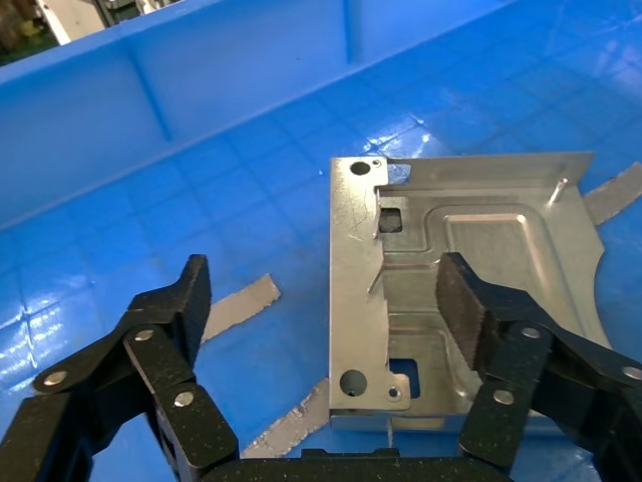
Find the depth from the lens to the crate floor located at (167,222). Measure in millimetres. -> About 337 millimetres from the camera.
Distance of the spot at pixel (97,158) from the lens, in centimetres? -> Close to 35.7 centimetres.
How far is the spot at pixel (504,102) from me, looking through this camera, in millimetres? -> Roughly 390 millimetres.
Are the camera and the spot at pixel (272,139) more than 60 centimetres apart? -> no
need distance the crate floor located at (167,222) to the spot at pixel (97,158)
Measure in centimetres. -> roughly 8.9 centimetres
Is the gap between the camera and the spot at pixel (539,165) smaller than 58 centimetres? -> yes
